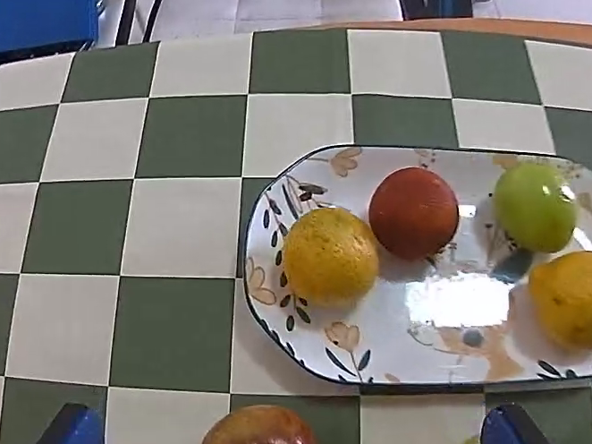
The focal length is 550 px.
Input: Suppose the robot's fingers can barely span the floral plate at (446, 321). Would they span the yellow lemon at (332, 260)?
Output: yes
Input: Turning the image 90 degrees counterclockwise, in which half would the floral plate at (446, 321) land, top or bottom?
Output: top
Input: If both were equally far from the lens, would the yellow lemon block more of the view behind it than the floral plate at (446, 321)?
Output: no
